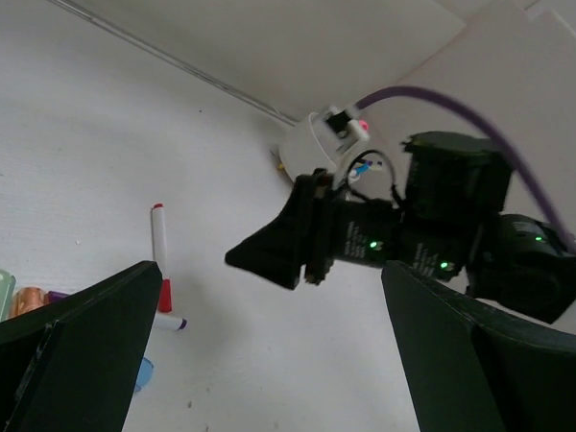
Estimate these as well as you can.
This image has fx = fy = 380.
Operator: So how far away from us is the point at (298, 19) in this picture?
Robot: It's roughly 25.6 in from the lens.
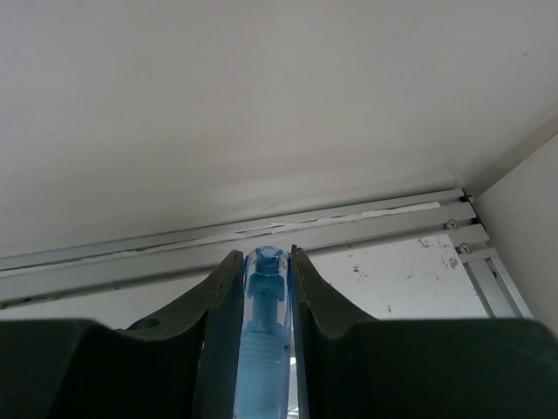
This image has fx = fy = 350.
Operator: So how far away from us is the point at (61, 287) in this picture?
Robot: It's roughly 11.2 in from the lens.
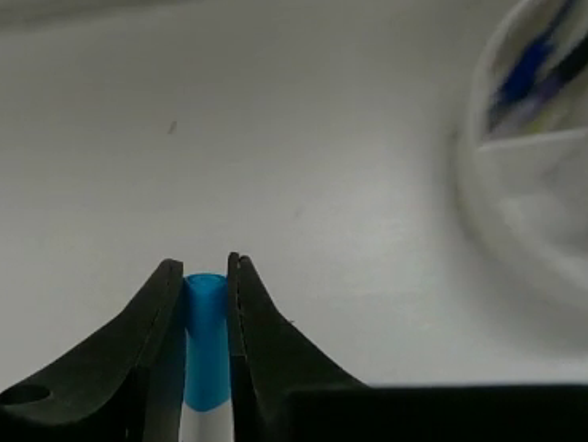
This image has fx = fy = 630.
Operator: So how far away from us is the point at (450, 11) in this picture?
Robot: It's roughly 14.2 in from the lens.
